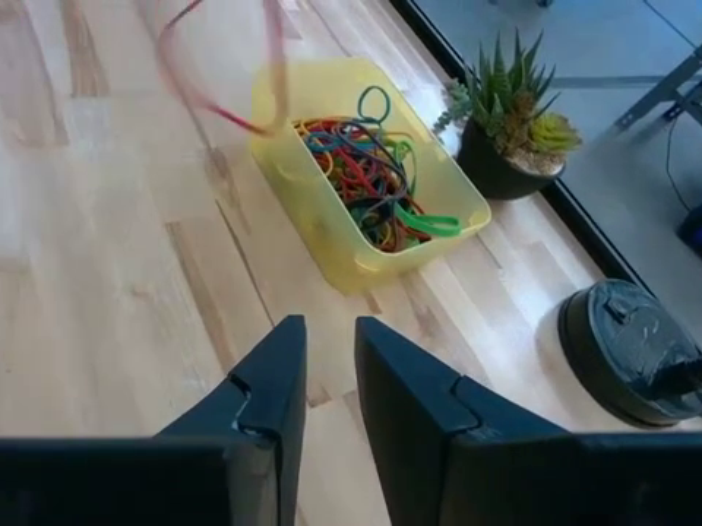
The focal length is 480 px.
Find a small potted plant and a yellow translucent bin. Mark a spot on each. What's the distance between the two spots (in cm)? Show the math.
Small potted plant: pixel (521, 138), depth ~ 41.6 cm
Yellow translucent bin: pixel (329, 82), depth ~ 41.6 cm
Gap in the image plane ~ 17.5 cm
Depth gap = 41.6 - 41.6 = 0.0 cm
Total distance = sqrt(gap in the image plane**2 + depth gap**2) = sqrt(17.5**2 + 0.0**2) = 17.5 cm
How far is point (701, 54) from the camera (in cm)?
239.2
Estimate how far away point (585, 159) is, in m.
2.38
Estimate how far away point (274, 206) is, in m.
0.38
